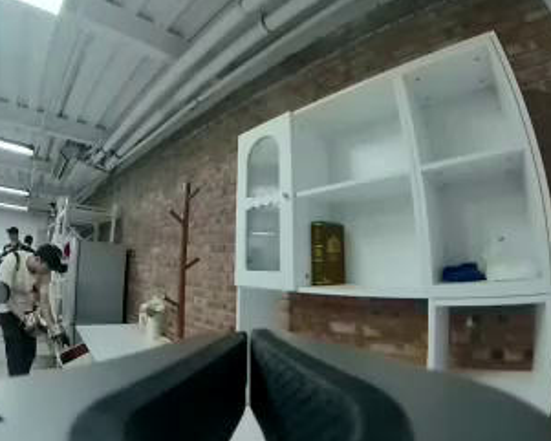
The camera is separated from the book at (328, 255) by 3.2 ft.
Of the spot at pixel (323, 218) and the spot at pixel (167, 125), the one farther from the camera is the spot at pixel (167, 125).
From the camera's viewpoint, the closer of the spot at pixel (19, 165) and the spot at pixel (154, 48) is the spot at pixel (154, 48).
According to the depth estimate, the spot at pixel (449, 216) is 2.6 ft from the camera.
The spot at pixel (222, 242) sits 5.6 ft from the camera.
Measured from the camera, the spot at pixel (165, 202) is 7.5 ft away.
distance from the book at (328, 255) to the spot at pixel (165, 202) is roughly 5.8 ft
